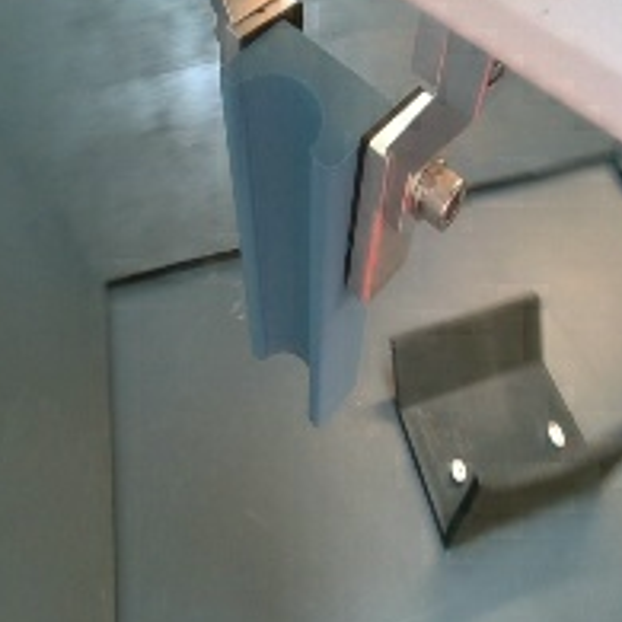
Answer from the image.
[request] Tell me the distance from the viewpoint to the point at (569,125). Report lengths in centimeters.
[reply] Its depth is about 50.0 cm.
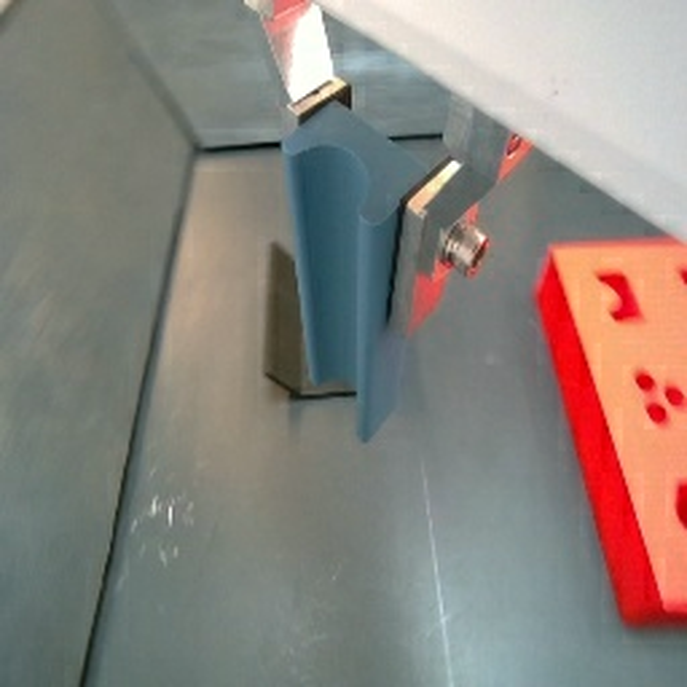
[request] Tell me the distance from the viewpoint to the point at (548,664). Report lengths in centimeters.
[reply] Its depth is about 28.1 cm.
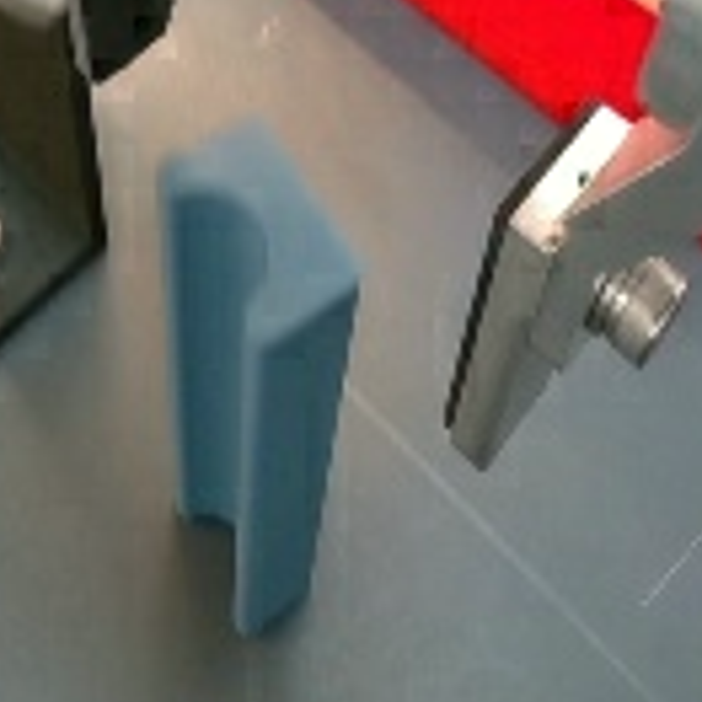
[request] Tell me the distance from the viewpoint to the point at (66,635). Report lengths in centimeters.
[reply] Its depth is about 21.5 cm.
